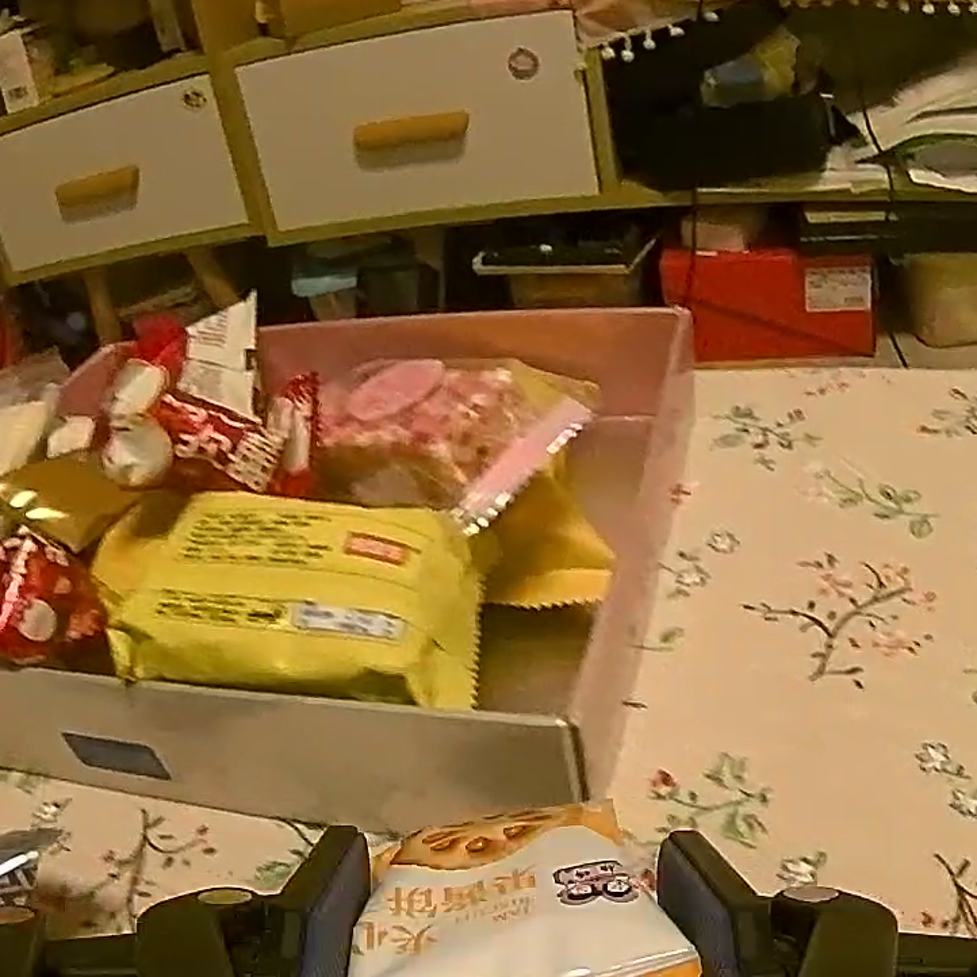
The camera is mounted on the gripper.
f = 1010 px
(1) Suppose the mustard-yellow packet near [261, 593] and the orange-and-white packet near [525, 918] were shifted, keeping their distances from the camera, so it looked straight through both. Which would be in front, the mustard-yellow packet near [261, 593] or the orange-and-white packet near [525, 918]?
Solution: the orange-and-white packet
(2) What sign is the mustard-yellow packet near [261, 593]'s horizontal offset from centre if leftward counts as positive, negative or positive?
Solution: positive
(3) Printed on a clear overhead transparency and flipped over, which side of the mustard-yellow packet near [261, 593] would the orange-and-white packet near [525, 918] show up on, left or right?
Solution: left
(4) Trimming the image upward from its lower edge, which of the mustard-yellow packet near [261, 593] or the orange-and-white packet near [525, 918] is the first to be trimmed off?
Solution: the orange-and-white packet
